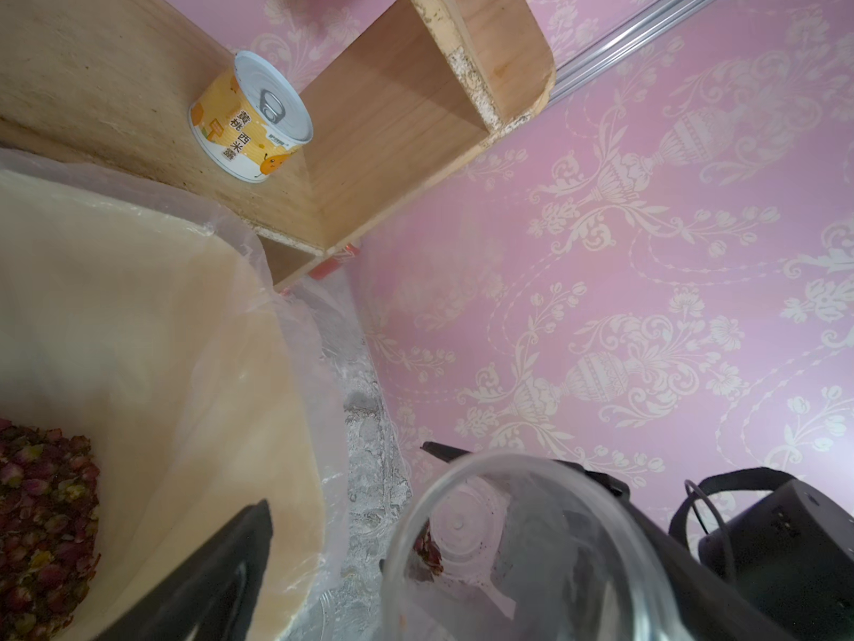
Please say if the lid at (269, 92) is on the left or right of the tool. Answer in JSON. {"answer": "left"}
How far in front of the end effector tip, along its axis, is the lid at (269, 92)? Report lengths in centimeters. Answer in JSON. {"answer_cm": 28.1}
